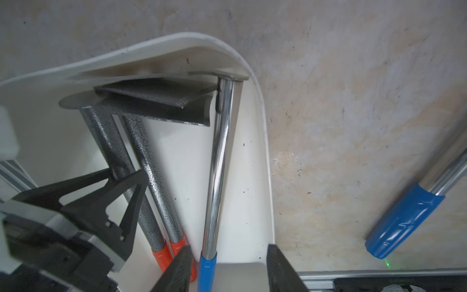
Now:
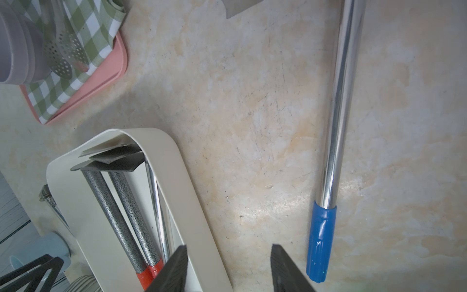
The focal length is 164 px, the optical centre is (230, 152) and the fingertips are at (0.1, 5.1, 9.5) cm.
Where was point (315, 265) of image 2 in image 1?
[387, 245]
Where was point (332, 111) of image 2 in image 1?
out of view
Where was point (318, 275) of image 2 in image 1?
[385, 253]
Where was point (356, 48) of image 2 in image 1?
out of view
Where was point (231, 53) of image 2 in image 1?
out of view
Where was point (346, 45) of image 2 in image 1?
out of view
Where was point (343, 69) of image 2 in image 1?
out of view
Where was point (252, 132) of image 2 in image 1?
[375, 91]
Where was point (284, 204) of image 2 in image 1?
[370, 183]
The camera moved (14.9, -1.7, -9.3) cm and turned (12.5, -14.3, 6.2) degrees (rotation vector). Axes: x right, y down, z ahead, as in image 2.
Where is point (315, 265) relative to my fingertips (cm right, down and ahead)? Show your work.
Same point in image 1: (387, 245)
Lens distortion: small
With the camera's turn undone = (387, 245) rotated by (-12.5, 14.3, -6.2) degrees = (568, 324)
Parallax in x = 568 - 315 = 253 px
Pixels from centre = 568 - 230 = 338 px
Depth = (focal length * move right - pixels from centre * move ahead) / parallax = (164 * 14.9 - 338 * (-9.3)) / 253 = (2443.6 - (-3143.4)) / 253 = 5587 / 253 = 22.1 cm
Right of the camera ≈ 11.5 cm
Down from the camera ≈ 14.2 cm
Offset = (right, down, depth) - fingertips = (11.5, 14.2, 22.1) - (0.1, 5.1, 9.5) = (11.4, 9.1, 12.6) cm
Is that point where the fingertips would close? no
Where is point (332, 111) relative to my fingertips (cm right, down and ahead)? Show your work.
Same point in image 1: out of view, so can't triangulate
Estimated depth ≈ 17.4 cm
Right of the camera ≈ 10.8 cm
Down from the camera ≈ -4.0 cm
Offset = (right, down, depth) - fingertips = (10.8, -4.0, 17.4) - (0.1, 5.1, 9.5) = (10.7, -9.1, 7.9) cm
Is that point where the fingertips would close? no
